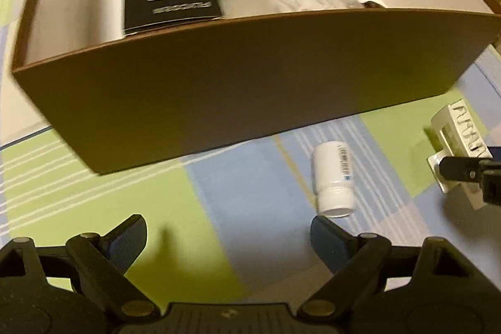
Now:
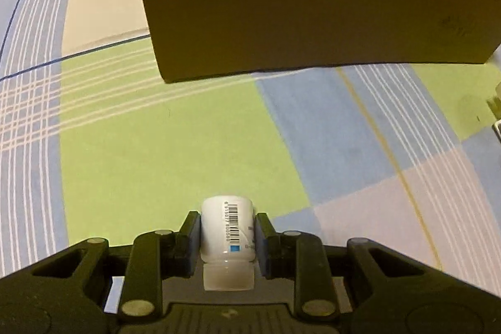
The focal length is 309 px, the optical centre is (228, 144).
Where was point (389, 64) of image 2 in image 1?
[334, 120]
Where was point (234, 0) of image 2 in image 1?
[141, 109]
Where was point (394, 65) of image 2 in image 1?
[340, 121]
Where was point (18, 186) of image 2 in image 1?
out of view
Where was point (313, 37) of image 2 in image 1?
[240, 119]
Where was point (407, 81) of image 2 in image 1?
[354, 138]
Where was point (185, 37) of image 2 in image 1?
[103, 143]
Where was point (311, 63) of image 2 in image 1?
[244, 138]
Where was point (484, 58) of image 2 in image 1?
[447, 87]
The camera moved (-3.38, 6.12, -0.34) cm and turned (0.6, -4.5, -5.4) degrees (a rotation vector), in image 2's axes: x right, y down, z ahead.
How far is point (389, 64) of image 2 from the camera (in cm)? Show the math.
In image 1: (334, 120)
Lens distortion: too large to triangulate
Depth ≈ 23.5 cm
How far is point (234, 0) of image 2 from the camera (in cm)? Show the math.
In image 1: (141, 109)
Lens distortion: too large to triangulate
Depth ≈ 16.1 cm
